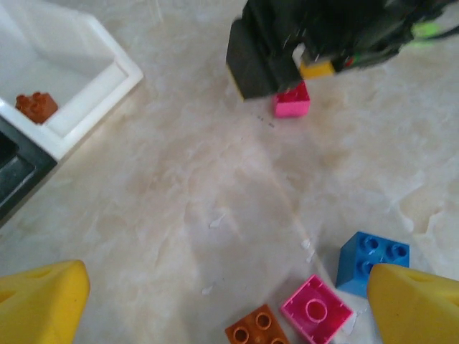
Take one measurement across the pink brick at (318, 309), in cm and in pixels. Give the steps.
Physical span ≈ 3.2 cm
Endpoints: (298, 330), (335, 294)
Span in pixels = sqrt((335 - 298)^2 + (330 - 294)^2) = 52 px
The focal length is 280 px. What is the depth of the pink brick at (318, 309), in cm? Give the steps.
Depth = focal length * physical span / span in pixels = 280 * 3.2 / 52 = 17.2 cm
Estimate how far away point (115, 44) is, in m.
0.271
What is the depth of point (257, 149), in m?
0.266
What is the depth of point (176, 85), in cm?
31.8
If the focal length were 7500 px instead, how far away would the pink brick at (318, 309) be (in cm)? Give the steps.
Depth = focal length * physical span / span in pixels = 7500 * 3.2 / 52 = 461.5 cm
